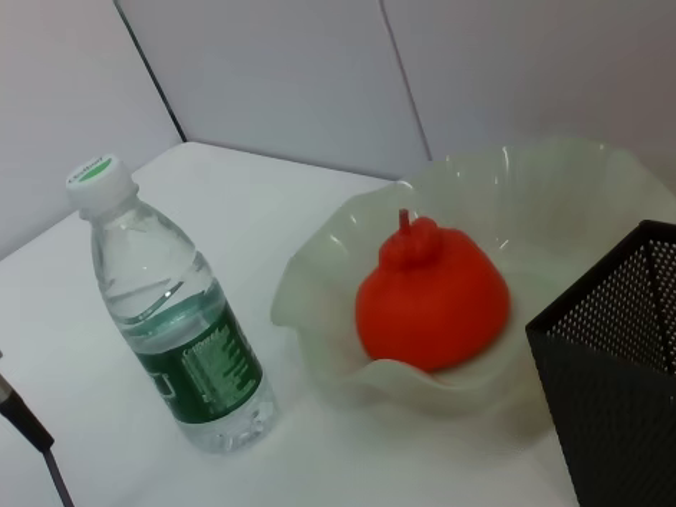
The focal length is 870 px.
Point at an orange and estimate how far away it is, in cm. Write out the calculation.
Position in the image: (432, 298)
Endpoints: (374, 271), (496, 338)
Size in the image = √((496 − 374)² + (338 − 271)²) = 139 px
Actual size ≈ 7.5 cm
Distance from the camera = focal length × actual size / size in the image = 870 × 7.5 / 139 = 46.9 cm
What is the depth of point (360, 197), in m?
0.558
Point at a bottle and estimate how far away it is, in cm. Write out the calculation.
Position in the image: (171, 323)
Endpoints: (86, 164), (249, 445)
Size in the image = √((249 − 86)² + (445 − 164)²) = 325 px
Actual size ≈ 17.8 cm
Distance from the camera = focal length × actual size / size in the image = 870 × 17.8 / 325 = 47.6 cm
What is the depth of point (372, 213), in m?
0.551
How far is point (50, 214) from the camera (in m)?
0.913
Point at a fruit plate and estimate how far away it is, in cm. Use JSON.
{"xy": [566, 164], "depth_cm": 50.0}
